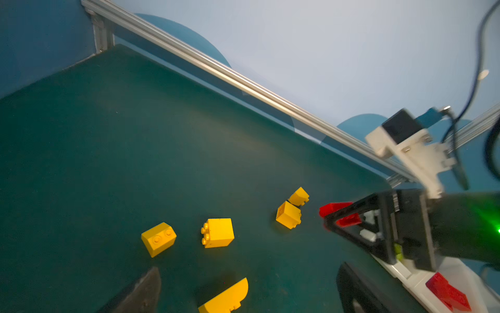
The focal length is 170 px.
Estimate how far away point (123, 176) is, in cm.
27.7
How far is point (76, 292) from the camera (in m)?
0.18
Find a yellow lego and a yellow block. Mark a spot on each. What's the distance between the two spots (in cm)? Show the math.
Yellow lego: pixel (158, 238), depth ~ 22.1 cm
Yellow block: pixel (289, 214), depth ~ 33.9 cm
Offset in the image plane ~ 19.3 cm
Depth offset = 33.9 - 22.1 = 11.8 cm
Straight-line distance = sqrt(offset in the image plane**2 + depth offset**2) = sqrt(19.3**2 + 11.8**2) = 22.6 cm
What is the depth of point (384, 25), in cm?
44.4
